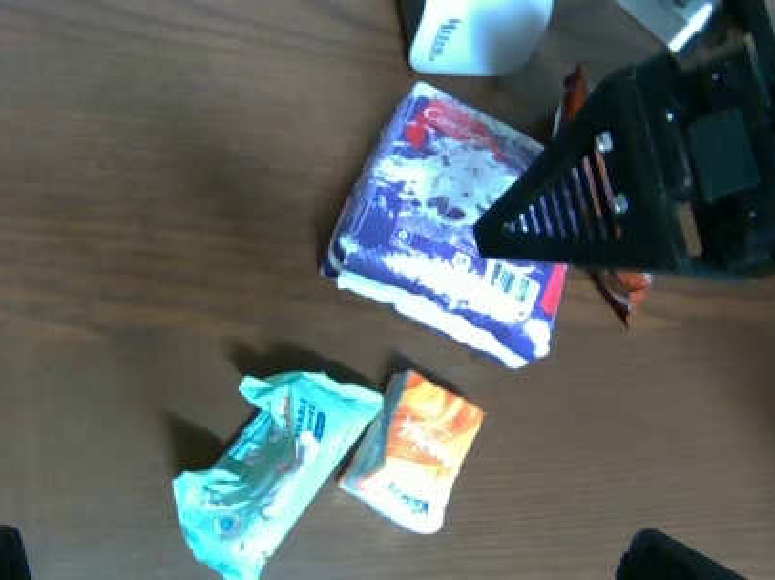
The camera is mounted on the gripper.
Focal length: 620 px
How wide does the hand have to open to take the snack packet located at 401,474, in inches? Approximately 2.0 in
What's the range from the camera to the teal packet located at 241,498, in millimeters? Approximately 295 mm
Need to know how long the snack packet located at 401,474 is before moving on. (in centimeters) Approximately 7.4 cm
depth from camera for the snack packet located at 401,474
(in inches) Approximately 12.5 in
